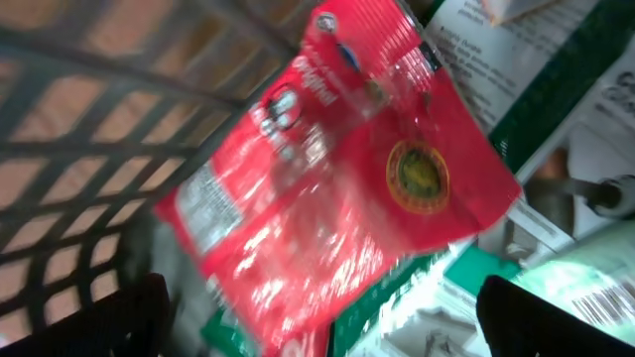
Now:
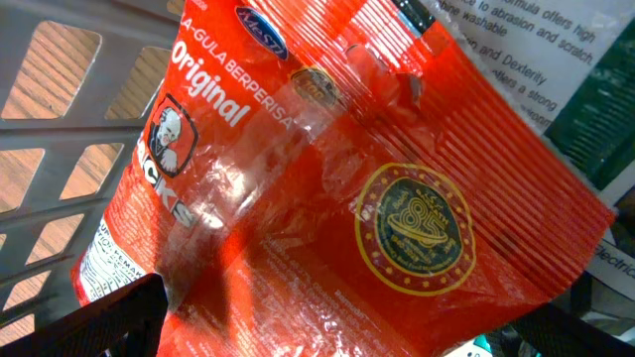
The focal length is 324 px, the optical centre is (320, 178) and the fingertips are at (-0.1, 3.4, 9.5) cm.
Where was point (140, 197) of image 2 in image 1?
[250, 144]
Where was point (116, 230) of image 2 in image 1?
[220, 167]
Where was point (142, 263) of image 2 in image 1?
[237, 189]
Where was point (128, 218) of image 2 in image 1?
[235, 158]
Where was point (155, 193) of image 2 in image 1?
[266, 141]
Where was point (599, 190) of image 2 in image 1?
[514, 174]
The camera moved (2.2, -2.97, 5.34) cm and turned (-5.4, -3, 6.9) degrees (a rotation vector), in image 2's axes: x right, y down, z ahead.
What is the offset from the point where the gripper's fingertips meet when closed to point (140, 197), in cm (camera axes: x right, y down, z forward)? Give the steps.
Match in image 1: (250, 144)
Lens distortion: small
Without the rotation = (250, 144) rotated by (5.4, 3, -6.9) degrees = (261, 121)
Shift in x = 261 - 140 = 121 px
Pixels from centre = 261 - 320 = -59 px
Depth = (focal length * move right - pixels from centre * move ahead) / shift = (324 * 2.2 - (-59) * 5.34) / 121 = (712.8 - (-315.06)) / 121 = 1027.86 / 121 = 8.5 cm
Right of the camera = (x - centre x) * depth / focal length = (140 - 320) * 8.5 / 324 = -4.7 cm
Down from the camera = (y - centre y) * depth / focal length = (197 - 178) * 8.5 / 324 = 0.5 cm
Offset = (right, down, depth) - fingertips = (-4.7, 0.5, 8.5) - (-0.1, 3.4, 9.5) = (-4.6, -2.9, -1.0) cm
If I closed now, would that point be between the fingertips? no
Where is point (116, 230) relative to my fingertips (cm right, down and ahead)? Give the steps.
Match in image 1: (220, 167)
Lens distortion: small
Without the rotation = (220, 167) rotated by (5.4, 3, -6.9) degrees = (235, 148)
Shift in x = 235 - 116 = 119 px
Pixels from centre = 235 - 320 = -85 px
Depth = (focal length * move right - pixels from centre * move ahead) / shift = (324 * 2.2 - (-85) * 5.34) / 119 = (712.8 - (-453.9)) / 119 = 1166.7 / 119 = 9.8 cm
Right of the camera = (x - centre x) * depth / focal length = (116 - 320) * 9.8 / 324 = -6.2 cm
Down from the camera = (y - centre y) * depth / focal length = (230 - 178) * 9.8 / 324 = 1.6 cm
Offset = (right, down, depth) - fingertips = (-6.2, 1.6, 9.8) - (-0.1, 3.4, 9.5) = (-6.1, -1.8, 0.3) cm
If I closed now, would that point be between the fingertips? no
